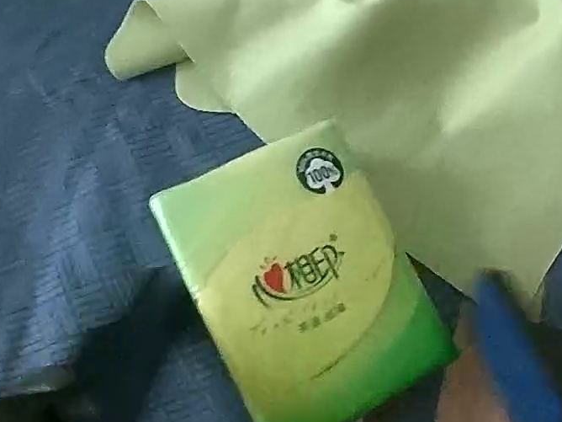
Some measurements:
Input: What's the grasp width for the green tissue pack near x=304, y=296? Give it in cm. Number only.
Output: 4.5
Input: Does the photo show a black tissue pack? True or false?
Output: False
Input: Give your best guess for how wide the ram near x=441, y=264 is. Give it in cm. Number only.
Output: Not found
